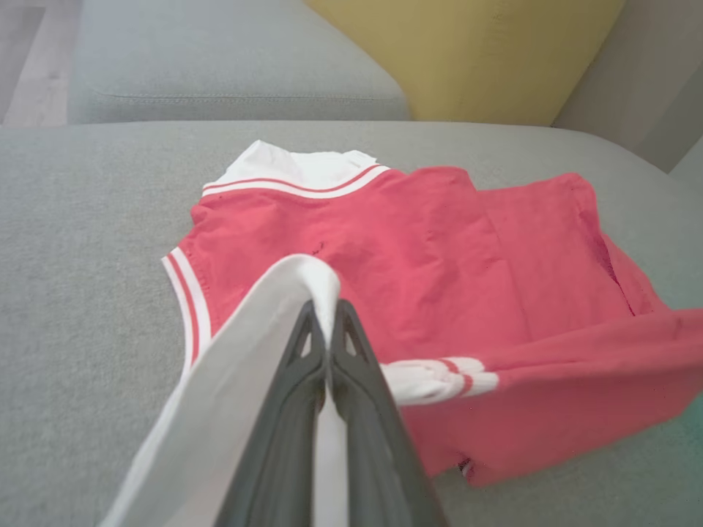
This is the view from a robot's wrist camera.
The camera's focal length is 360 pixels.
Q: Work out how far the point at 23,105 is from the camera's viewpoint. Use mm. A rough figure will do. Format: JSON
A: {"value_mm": 982}
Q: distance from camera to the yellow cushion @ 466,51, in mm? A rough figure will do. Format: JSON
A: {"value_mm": 632}
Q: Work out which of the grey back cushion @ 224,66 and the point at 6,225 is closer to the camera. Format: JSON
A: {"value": "point at 6,225"}
